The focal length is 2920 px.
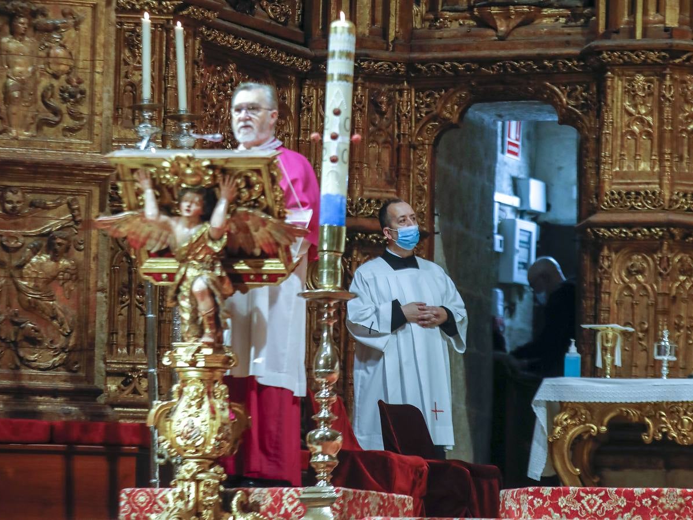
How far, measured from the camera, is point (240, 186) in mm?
8531

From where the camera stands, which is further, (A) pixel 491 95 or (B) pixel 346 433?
(A) pixel 491 95

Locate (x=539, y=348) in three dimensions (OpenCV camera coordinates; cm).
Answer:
(142, 65, 2149)

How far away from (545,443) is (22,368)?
293 centimetres

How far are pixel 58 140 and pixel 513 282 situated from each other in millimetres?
7865

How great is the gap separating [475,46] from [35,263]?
15.5ft

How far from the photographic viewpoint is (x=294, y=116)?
1917 centimetres

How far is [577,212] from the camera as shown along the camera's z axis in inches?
741

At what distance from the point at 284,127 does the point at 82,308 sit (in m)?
3.46

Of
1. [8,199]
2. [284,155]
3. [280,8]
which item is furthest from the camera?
[280,8]

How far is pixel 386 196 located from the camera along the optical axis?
19110mm

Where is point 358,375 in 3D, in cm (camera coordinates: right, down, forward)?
(7, 67, 1705)

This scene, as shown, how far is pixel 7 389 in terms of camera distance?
15544 mm

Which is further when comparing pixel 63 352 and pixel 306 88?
pixel 306 88

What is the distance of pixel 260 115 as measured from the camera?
10.1 meters

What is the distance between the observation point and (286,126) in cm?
1906

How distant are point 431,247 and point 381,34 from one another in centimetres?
146

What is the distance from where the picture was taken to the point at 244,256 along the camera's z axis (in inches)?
344

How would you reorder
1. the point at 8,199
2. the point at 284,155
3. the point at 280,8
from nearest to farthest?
the point at 284,155, the point at 8,199, the point at 280,8

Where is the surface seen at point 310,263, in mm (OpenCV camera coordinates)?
(-231, 24, 18703)

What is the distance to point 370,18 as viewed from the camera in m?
19.5

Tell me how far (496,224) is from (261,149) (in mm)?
15005

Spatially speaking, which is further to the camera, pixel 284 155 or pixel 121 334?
pixel 121 334
